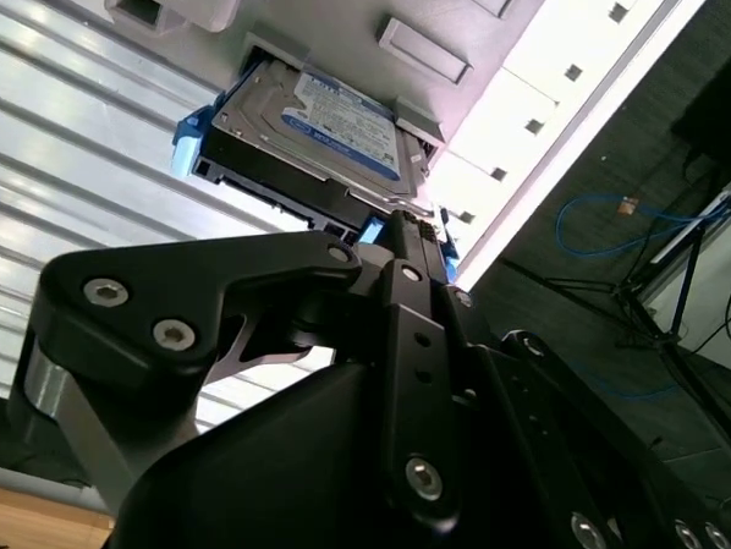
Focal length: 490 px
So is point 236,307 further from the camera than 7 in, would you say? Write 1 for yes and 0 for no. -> 0
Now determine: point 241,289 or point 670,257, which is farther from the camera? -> point 670,257
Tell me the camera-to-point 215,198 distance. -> about 13.9 in
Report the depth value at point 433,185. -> about 13.7 in
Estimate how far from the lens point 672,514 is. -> about 3.2 in
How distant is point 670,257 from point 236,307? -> about 54.4 in
